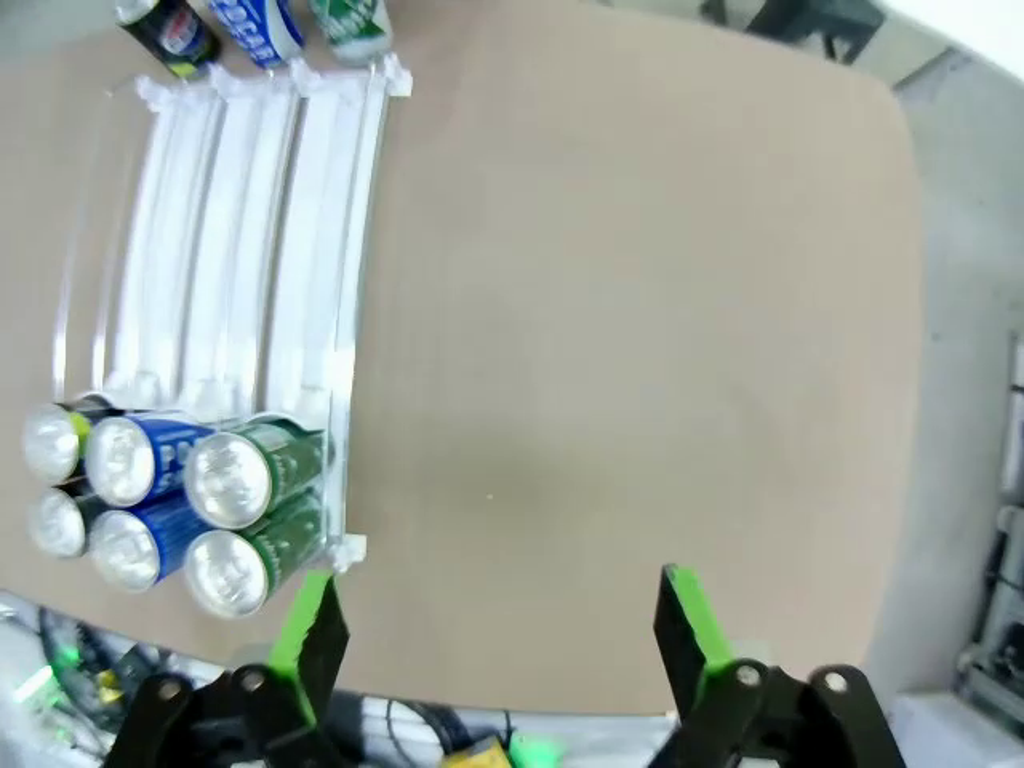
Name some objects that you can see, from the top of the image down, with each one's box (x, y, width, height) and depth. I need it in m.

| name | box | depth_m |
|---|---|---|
| black soda can | [115, 0, 106, 78] | 0.330 |
| blue soda can | [85, 411, 129, 96] | 0.281 |
| green soda can | [184, 418, 141, 112] | 0.282 |
| black soda can | [29, 478, 80, 80] | 0.298 |
| green soda can | [184, 491, 138, 128] | 0.284 |
| blue soda can | [90, 493, 121, 99] | 0.283 |

